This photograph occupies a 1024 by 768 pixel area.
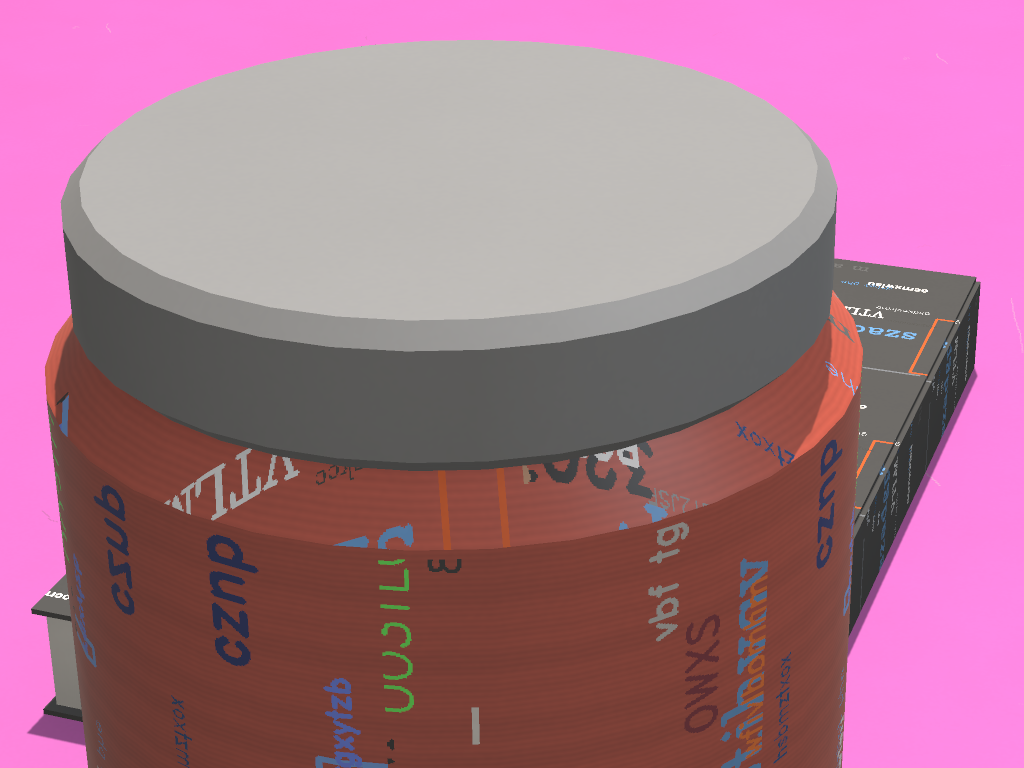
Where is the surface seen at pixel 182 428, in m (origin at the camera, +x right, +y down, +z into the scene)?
(-0.031, 0.004, 0.235)

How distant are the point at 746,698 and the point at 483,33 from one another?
1.700ft

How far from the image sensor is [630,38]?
2.424ft

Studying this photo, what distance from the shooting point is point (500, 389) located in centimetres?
22.2

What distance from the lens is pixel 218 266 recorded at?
0.231m

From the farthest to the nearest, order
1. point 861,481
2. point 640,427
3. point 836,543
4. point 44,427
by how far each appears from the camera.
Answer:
point 44,427
point 861,481
point 836,543
point 640,427

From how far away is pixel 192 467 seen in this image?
233 mm

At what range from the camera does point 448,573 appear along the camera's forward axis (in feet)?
0.741

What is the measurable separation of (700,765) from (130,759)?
5.7cm

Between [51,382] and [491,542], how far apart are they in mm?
55

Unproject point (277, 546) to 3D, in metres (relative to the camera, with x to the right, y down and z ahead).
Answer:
(-0.021, 0.015, 0.228)

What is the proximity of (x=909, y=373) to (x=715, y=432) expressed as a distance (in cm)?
26.9

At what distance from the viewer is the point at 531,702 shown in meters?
0.233

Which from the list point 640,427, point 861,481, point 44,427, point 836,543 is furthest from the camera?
point 44,427

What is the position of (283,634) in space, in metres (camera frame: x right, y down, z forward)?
(-0.021, 0.023, 0.232)

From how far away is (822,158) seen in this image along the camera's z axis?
25.5 centimetres

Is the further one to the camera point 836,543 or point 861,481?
point 861,481

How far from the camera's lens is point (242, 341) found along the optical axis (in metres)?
0.224

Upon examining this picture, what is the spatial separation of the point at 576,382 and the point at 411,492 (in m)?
0.018

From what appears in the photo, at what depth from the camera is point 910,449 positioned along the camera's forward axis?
0.485 m

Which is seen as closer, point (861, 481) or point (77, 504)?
point (77, 504)

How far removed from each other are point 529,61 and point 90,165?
5.2 centimetres
